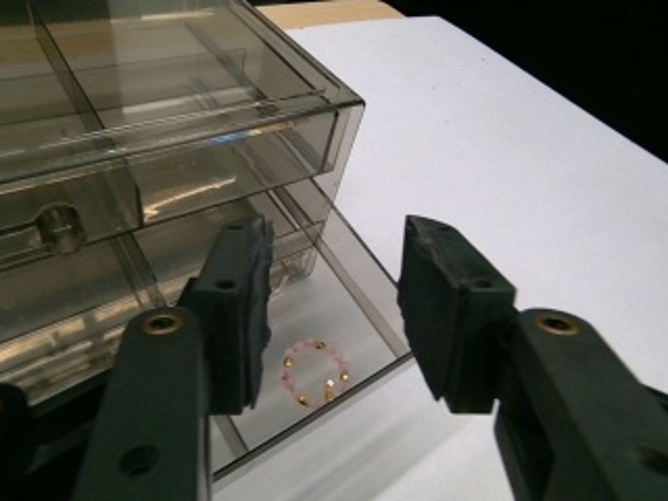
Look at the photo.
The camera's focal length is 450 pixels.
- Give me the range from the camera to pixel (274, 328).
- Around 210 mm
- What's the range from the camera to pixel (506, 105)?
- Around 414 mm
- What's the camera depth reading for pixel (456, 433)?
- Around 199 mm
- Guess how far pixel (132, 201) is from the lens.
- Around 132 mm
- Depth difference? pixel (660, 193) vs. pixel (228, 257).
- Around 288 mm
